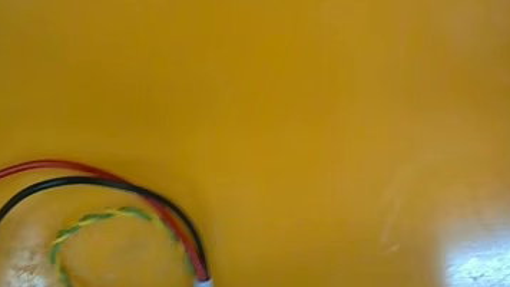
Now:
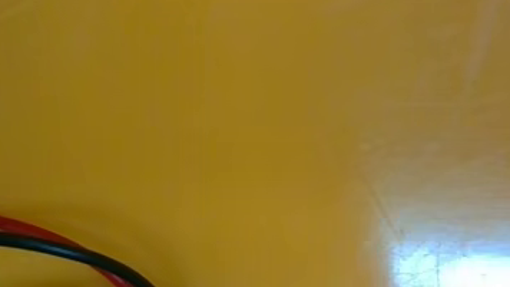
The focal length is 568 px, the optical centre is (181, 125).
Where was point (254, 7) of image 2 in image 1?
[252, 21]
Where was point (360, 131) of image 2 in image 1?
[326, 93]
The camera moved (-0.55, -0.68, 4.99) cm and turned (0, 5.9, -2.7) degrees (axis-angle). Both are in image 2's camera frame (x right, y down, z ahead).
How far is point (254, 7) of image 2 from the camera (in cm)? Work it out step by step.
Match in image 1: (252, 21)
Lens distortion: small
Corrected for the turn = (252, 21) rotated by (0, -5.9, 2.7) degrees = (198, 24)
Shift in x = 198 - 254 = -56 px
Pixels from centre = 198 - 181 = 17 px
Depth = (focal length * move right - pixels from centre * move ahead) / shift = (568 * (-0.55) - 17 * 4.99) / (-56) = (-312.4 - 84.83) / (-56) = -397.23 / (-56) = 7.1 cm
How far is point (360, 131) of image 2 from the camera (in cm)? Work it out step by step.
Match in image 1: (326, 93)
Lens distortion: small
Corrected for the turn = (326, 93) rotated by (0, -5.9, 2.7) degrees = (266, 99)
Shift in x = 266 - 360 = -94 px
Pixels from centre = 266 - 181 = 85 px
Depth = (focal length * move right - pixels from centre * move ahead) / shift = (568 * (-0.55) - 85 * 4.99) / (-94) = (-312.4 - 424.15) / (-94) = -736.55 / (-94) = 7.8 cm
